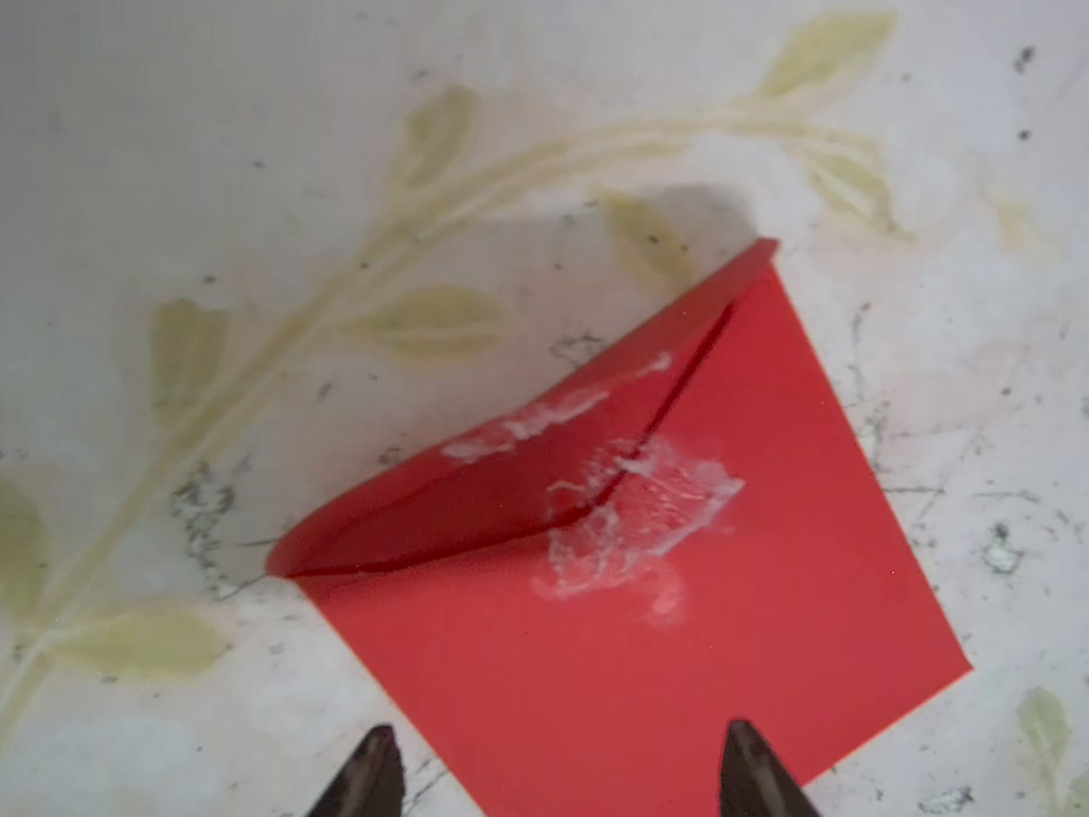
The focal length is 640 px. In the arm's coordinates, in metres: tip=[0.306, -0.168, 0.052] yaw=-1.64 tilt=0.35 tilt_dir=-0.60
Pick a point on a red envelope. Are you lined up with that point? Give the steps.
Red envelope: at (630, 598)
Where the gripper would land: (529, 630)
Gap right in the image ≈ 0.022 m
Gap up in the image ≈ 0.005 m
Image right, in the arm's axes = (cos(yaw), sin(yaw)) = (cos(-1.64), sin(-1.64)) = (-0.069, -0.998)
Image up, in the arm's axes = (-sin(yaw), cos(yaw)) = (0.998, -0.069)
Move = gap right · image right + gap up · image up = 0.022 · (-0.069, -0.998) + 0.005 · (0.998, -0.069) = (0.003, -0.022) m
Goal = tip + move = (0.306, -0.168) + (0.003, -0.022) = (0.309, -0.190) m
Distance to move = √(0.003² + (-0.022)²) = 0.022 m
Lined up (within 0.02 m)? 0.022 ≥ 0.02, so no
